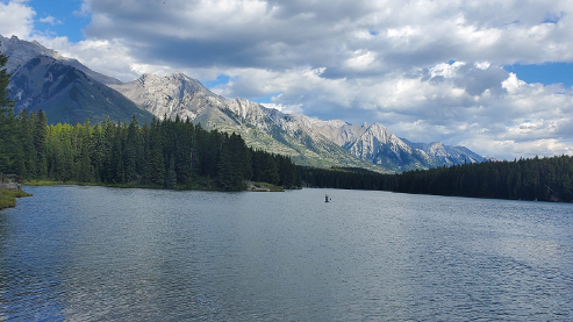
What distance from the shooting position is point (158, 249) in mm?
44626

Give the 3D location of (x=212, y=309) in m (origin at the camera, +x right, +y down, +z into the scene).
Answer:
(-4.78, 9.62, 26.40)

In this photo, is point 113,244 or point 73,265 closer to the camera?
point 73,265

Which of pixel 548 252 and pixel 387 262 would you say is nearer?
pixel 387 262

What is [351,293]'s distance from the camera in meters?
31.9

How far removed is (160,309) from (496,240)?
57479 millimetres

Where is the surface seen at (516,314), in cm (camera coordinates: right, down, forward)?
(1670, 1110, 2868)

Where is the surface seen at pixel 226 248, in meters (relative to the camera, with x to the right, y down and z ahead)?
(-6.92, 10.06, 46.88)

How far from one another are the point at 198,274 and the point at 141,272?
4.77 meters

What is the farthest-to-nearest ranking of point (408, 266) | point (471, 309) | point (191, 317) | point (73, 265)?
1. point (408, 266)
2. point (73, 265)
3. point (471, 309)
4. point (191, 317)

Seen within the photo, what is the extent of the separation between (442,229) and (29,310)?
224 ft

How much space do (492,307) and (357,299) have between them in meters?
10.2

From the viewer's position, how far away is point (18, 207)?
71944 millimetres

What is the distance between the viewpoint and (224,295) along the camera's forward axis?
29378 mm

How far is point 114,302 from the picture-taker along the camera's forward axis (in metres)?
26.8

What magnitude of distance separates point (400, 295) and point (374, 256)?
50.0ft

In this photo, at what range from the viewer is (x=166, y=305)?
26887mm

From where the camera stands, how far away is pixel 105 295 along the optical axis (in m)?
28.0

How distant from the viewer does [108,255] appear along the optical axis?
1580 inches

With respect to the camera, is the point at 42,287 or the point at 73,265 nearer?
the point at 42,287

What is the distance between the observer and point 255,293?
30288 millimetres

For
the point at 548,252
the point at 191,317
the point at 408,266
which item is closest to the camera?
the point at 191,317

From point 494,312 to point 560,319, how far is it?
14.6ft
